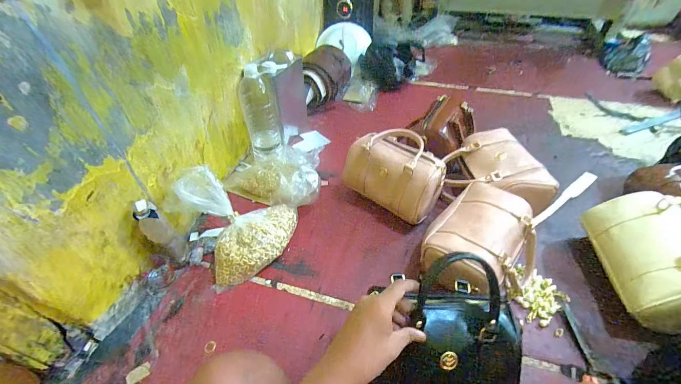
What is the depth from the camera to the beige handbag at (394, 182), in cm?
71.5
